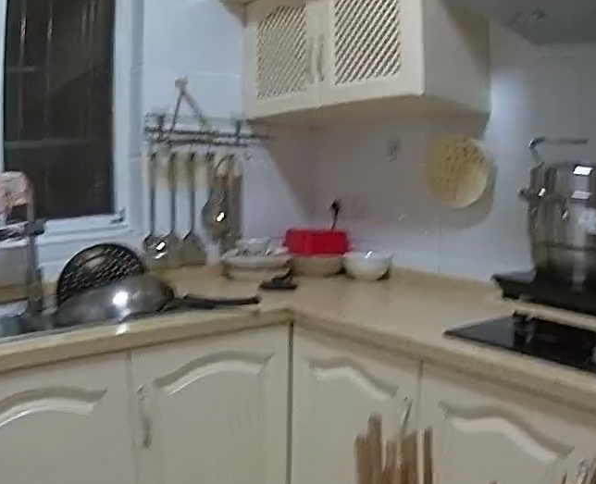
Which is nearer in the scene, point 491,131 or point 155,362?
point 155,362

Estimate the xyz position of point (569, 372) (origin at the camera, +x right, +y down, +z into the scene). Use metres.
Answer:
(0.477, 0.207, 0.897)

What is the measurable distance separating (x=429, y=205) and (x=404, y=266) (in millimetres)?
223

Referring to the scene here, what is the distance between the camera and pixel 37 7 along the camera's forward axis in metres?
1.56

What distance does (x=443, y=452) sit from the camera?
1.05 metres

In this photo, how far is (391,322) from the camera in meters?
1.25

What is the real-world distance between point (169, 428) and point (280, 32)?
4.161ft

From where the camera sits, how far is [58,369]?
1.03 metres

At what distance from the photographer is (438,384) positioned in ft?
3.49

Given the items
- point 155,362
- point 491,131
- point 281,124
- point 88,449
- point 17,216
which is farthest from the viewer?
point 281,124

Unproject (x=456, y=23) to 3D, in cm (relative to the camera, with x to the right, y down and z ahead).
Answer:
(42.9, -61.5, 144.9)

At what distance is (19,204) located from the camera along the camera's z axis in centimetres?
138.8

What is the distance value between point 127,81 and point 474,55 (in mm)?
1050

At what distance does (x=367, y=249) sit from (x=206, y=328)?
867 mm

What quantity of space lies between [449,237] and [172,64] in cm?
103.2

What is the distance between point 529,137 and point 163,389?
1.16 m

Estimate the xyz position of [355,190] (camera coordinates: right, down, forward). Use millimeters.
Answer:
(202, -186, 2005)

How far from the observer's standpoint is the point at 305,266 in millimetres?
1893

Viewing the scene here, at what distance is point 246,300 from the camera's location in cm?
138.2

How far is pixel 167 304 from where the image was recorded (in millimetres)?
1318

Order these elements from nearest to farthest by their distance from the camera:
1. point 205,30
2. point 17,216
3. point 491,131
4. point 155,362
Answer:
1. point 155,362
2. point 17,216
3. point 491,131
4. point 205,30

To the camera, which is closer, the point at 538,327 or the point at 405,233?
the point at 538,327

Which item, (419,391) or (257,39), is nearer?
(419,391)
